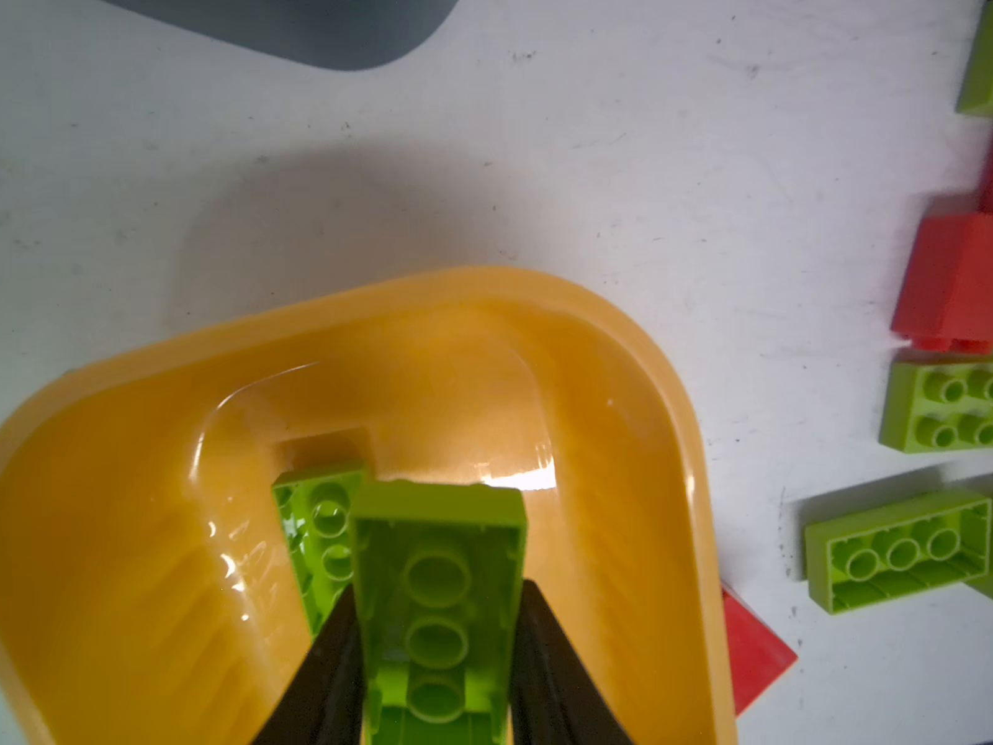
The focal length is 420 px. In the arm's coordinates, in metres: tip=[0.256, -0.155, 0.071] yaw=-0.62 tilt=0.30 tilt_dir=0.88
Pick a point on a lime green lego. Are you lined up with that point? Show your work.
Lime green lego: pixel (437, 528)
Spot straight below the gripper: (437, 609)
Offset right in the picture ~ 0.000 m
Offset up in the picture ~ 0.027 m
Picture right, in the arm's axes = (cos(yaw), sin(yaw)) = (cos(-0.62), sin(-0.62)) = (0.814, -0.581)
Picture up, in the arm's axes = (-sin(yaw), cos(yaw)) = (0.581, 0.814)
Move = offset right * picture right + offset up * picture up = 0.000 * (0.814, -0.581) + 0.027 * (0.581, 0.814) = (0.016, 0.022) m
Goal = tip + move = (0.256, -0.155) + (0.016, 0.022) = (0.272, -0.133) m
Length of the move = sqrt(0.016**2 + 0.022**2) = 0.027 m
Lined up (within 0.02 m)? 0.027 >= 0.02, so no
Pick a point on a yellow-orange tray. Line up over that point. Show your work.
Yellow-orange tray: pixel (111, 516)
Spot straight below the gripper: (437, 609)
Offset right in the picture ~ -0.094 m
Offset up in the picture ~ 0.006 m
Picture right, in the arm's axes = (cos(yaw), sin(yaw)) = (cos(-0.62), sin(-0.62)) = (0.814, -0.581)
Picture up, in the arm's axes = (-sin(yaw), cos(yaw)) = (0.581, 0.814)
Move = offset right * picture right + offset up * picture up = -0.094 * (0.814, -0.581) + 0.006 * (0.581, 0.814) = (-0.073, 0.059) m
Goal = tip + move = (0.256, -0.155) + (-0.073, 0.059) = (0.183, -0.096) m
Length of the move = sqrt((-0.073)**2 + 0.059**2) = 0.094 m
Already lined up (within 0.02 m)? 0.094 >= 0.02, so no
